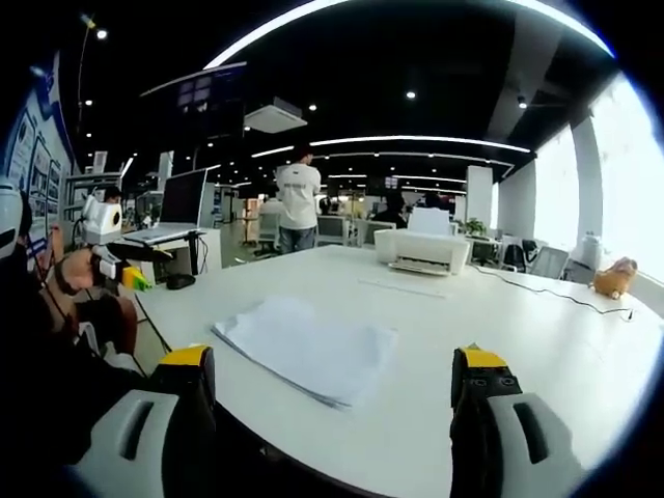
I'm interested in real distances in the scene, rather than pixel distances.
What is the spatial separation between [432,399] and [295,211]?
7.005 feet

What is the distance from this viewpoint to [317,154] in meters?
5.43

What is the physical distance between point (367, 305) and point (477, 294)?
39.7 centimetres

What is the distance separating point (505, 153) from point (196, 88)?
5686 millimetres

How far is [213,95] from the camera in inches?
23.85

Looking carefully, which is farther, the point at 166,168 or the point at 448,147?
the point at 448,147

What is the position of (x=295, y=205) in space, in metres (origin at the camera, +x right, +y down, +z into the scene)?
(-0.382, -0.474, 2.179)

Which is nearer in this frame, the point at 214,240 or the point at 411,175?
the point at 214,240

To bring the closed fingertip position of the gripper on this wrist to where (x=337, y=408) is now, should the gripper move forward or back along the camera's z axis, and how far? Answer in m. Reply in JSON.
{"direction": "forward", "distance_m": 0.084}

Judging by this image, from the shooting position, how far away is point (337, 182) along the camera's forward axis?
543.1cm

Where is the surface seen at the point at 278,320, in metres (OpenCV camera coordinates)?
(-0.110, 0.138, 0.420)

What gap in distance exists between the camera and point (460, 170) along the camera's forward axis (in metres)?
4.99

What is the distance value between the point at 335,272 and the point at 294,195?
1.55m

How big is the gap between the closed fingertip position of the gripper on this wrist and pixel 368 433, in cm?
14.8

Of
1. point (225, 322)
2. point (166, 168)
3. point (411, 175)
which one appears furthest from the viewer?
point (411, 175)

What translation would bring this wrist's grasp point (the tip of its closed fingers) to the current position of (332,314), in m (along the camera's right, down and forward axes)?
(-0.011, 0.080, 0.334)

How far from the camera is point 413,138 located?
363.6 centimetres

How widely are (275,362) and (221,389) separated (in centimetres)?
9.5

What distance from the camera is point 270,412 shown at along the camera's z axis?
0.20m

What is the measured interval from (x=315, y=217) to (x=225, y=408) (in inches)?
86.65

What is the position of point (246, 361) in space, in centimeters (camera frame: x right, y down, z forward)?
(-12.9, 16.4, 28.1)

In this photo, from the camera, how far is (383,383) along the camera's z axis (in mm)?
255

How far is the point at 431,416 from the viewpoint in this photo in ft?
0.61

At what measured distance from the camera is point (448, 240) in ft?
2.63

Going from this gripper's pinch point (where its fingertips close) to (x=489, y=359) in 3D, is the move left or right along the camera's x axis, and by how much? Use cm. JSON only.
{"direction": "right", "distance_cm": 6.2}

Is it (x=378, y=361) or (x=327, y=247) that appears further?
(x=327, y=247)

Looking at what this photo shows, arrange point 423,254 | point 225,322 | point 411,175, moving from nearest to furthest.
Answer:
point 225,322 → point 423,254 → point 411,175
